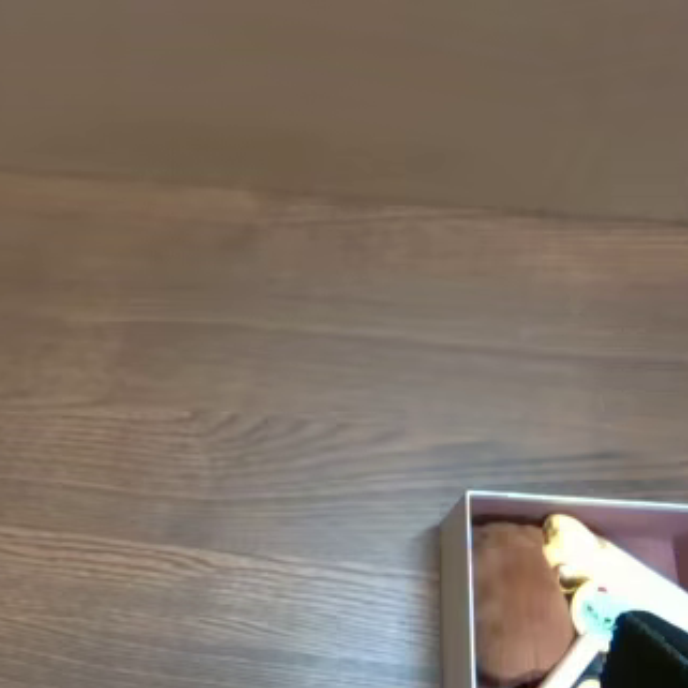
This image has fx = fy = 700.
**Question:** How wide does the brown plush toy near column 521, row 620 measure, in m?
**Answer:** The brown plush toy near column 521, row 620: about 0.065 metres.

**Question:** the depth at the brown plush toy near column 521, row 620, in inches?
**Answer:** 18.4 inches from the camera.

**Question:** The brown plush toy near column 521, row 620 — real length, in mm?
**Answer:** 105 millimetres, roughly.

